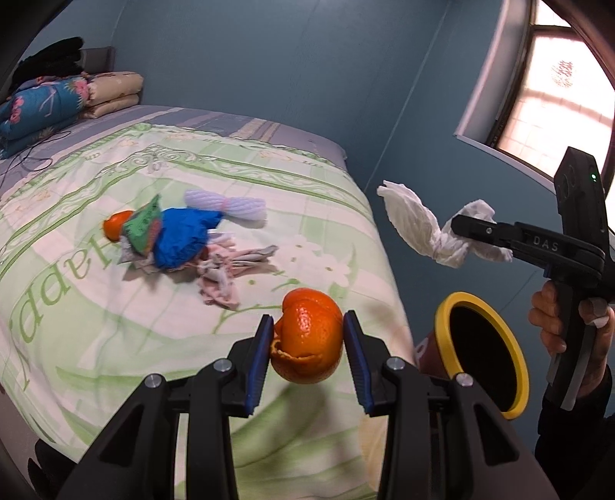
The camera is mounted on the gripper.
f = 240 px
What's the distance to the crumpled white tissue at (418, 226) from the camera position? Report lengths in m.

From the lens, the crumpled white tissue at (418, 226) is about 0.206 m away.

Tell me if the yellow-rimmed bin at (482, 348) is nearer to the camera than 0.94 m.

yes

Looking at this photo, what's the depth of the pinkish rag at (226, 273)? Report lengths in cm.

Looking through the camera, the pinkish rag at (226, 273) is about 27.4 cm away.

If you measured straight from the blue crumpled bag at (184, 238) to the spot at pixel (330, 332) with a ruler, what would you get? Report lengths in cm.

Measured point to point, the blue crumpled bag at (184, 238) and the spot at pixel (330, 332) are 21.4 cm apart.

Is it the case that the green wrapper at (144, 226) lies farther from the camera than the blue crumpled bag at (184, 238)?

no

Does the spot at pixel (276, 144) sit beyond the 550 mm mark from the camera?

yes

